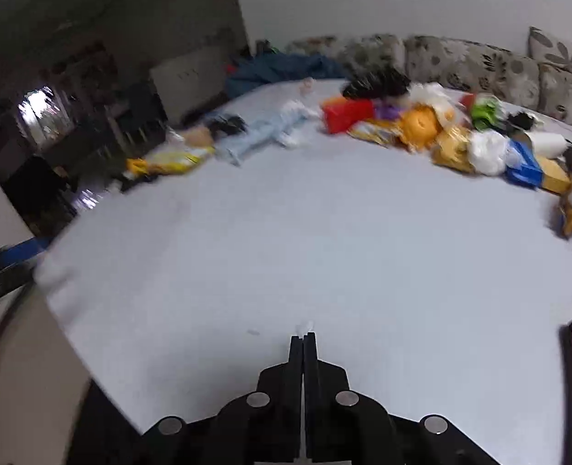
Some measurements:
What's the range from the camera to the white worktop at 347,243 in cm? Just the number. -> 22
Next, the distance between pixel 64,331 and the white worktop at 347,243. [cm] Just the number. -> 30
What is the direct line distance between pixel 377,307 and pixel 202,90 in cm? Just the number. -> 338
